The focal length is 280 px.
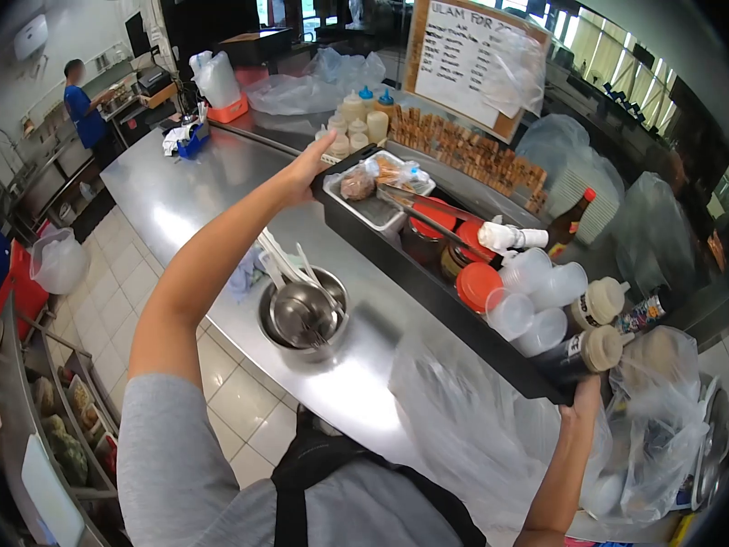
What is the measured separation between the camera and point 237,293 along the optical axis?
0.637 metres

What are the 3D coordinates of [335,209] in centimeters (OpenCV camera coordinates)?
(-4.5, -9.9, 42.5)

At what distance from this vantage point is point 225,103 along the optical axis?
0.963 m

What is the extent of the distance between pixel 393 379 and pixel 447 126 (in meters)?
0.613

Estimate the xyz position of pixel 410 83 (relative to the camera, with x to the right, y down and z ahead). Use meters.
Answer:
(0.124, -0.489, 0.594)

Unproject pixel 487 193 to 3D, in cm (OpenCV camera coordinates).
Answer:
(34.5, -22.4, 70.7)

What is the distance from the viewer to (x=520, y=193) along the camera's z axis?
628mm

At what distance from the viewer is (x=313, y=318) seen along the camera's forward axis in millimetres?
565

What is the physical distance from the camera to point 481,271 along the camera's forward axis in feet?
1.121

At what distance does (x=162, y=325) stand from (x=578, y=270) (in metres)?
0.456

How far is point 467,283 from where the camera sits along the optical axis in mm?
331

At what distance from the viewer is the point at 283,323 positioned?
549 millimetres

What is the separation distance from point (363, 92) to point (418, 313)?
2.184ft

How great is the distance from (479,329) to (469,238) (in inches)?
5.00

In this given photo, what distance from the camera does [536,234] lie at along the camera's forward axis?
0.355 metres

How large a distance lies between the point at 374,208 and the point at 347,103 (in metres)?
0.525

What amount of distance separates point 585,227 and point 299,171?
95.1 centimetres

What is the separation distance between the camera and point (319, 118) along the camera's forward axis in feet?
3.794
